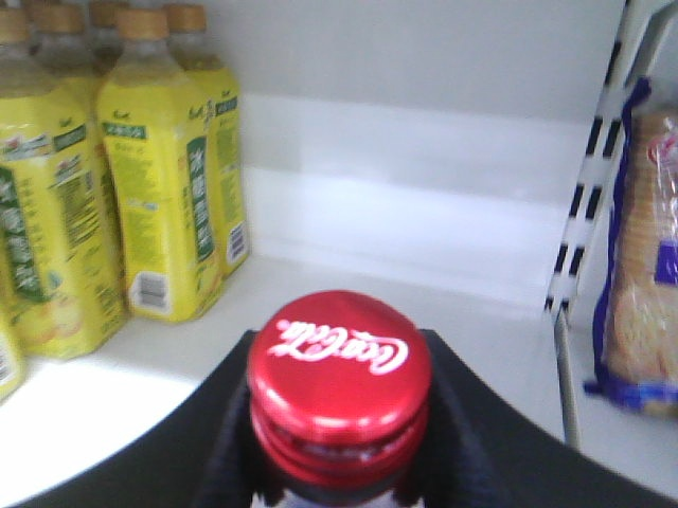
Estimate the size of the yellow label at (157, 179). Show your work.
Physical span ~ 16.8 cm
Edge pixels: (150, 86), (169, 321)
Span in pixels = sqrt((169 - 150)**2 + (321 - 86)**2) = 236 px
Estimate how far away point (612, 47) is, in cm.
33.9
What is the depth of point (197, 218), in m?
0.378
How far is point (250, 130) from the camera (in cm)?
44.6
